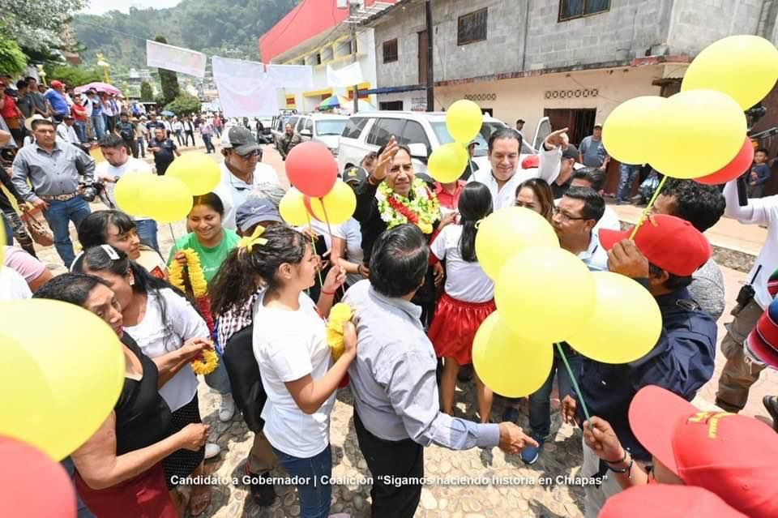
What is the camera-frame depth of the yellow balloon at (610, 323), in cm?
118.9
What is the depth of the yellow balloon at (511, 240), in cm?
143.3
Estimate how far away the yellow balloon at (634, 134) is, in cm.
161.7
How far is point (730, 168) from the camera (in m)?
1.785
